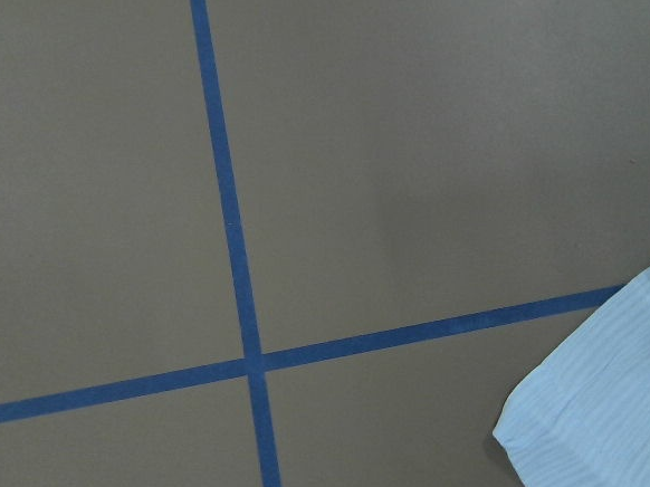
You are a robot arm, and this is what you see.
1. Need depth of the point at (539, 241) from the camera. Reply in plain English.
The depth is 32.0 centimeters.
2. Need depth of the point at (367, 418) from the camera. Reply in plain English.
The depth is 29.3 centimeters.
3. Need depth of the point at (327, 266) from the camera. Reply in plain English.
The depth is 30.9 centimeters.
4. Need depth of the point at (405, 268) from the camera. Reply in plain English.
The depth is 31.2 centimeters.
5. Need depth of the point at (231, 349) from the camera. Reply in plain English.
The depth is 29.6 centimeters.
6. Need depth of the point at (379, 158) from the camera. Reply in plain English.
The depth is 32.5 centimeters.
7. Find the distance between the point at (539, 241) and the point at (77, 158). Reply in plain English.
About 28.6 centimeters.
8. What's the distance to the point at (77, 158) from the camera position? Reply in plain English.
Around 31.4 centimeters.
